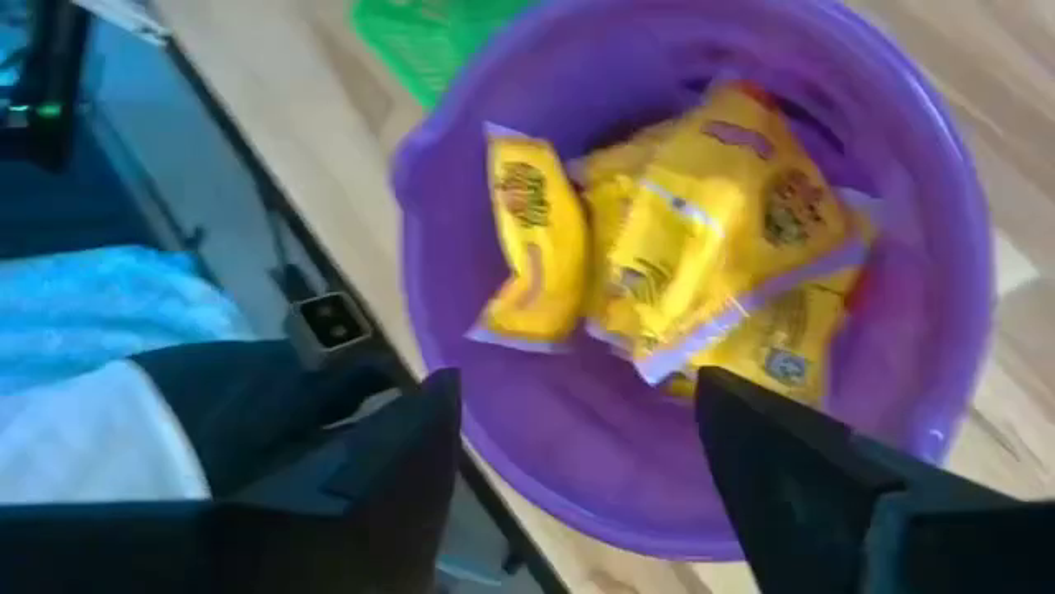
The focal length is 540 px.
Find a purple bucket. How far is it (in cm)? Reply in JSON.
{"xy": [599, 65], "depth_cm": 16.0}
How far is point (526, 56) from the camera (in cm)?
15.6
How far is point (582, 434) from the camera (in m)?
0.197
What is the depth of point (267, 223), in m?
0.442
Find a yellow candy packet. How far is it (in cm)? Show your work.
Location: (529, 319)
Opposite edges: (523, 348), (541, 141)
Apparent span = sqrt((541 - 523)**2 + (348 - 141)**2) = 208 px
Physical span ~ 7.4 cm
Depth = focal length * physical span / apparent span = 540 * 7.4 / 208 = 19.2 cm
